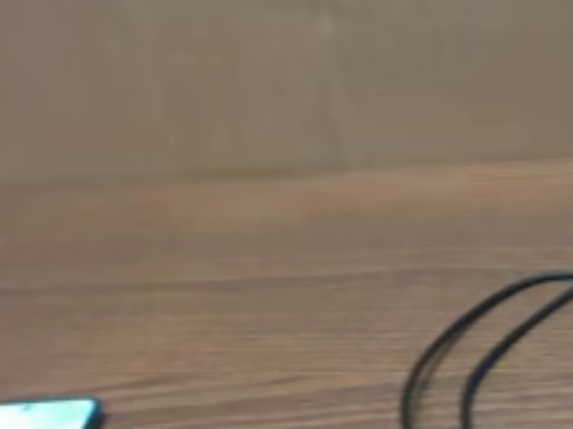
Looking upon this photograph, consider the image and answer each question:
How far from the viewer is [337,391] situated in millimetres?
418

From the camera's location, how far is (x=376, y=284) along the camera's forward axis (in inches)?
19.64

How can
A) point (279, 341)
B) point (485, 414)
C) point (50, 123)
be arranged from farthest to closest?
point (50, 123) → point (279, 341) → point (485, 414)

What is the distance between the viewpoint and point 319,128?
658mm

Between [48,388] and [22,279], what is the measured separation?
14.4 cm

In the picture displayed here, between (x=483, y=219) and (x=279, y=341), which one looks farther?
(x=483, y=219)

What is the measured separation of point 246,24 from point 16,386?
0.985 feet

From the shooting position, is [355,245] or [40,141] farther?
[40,141]

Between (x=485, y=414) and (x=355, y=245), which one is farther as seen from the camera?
(x=355, y=245)

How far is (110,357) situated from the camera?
491 millimetres

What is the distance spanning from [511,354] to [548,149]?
0.802ft

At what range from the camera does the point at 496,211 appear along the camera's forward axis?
54.9 cm

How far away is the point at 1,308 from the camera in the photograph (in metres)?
0.570

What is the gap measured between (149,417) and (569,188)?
30.9 cm

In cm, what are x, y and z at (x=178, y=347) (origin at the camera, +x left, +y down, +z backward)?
(5.5, 7.2, -48.4)

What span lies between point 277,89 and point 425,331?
0.894 ft

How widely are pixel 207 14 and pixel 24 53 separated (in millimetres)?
156

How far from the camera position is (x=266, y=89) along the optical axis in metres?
0.657

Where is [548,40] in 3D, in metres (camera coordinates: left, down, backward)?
(-0.185, -0.124, -0.573)

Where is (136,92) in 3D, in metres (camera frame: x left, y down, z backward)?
(0.111, -0.096, -0.692)

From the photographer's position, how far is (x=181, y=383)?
0.453m

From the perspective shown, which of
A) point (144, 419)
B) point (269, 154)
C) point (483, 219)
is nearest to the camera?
point (144, 419)

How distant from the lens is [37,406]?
44.7cm
